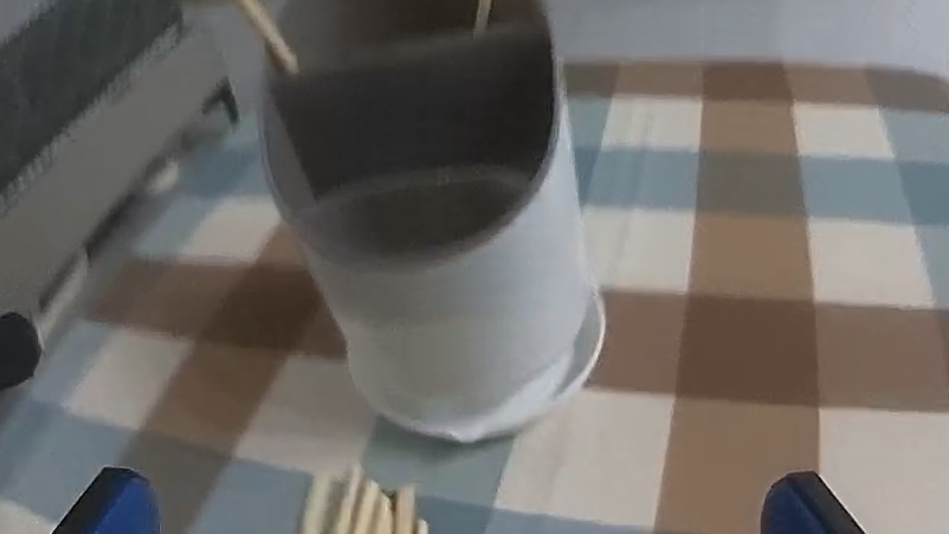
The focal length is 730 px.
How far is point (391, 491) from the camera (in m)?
0.288
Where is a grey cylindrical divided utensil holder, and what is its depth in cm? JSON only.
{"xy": [446, 226], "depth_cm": 24.6}
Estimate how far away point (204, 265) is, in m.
0.433
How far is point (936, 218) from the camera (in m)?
0.342
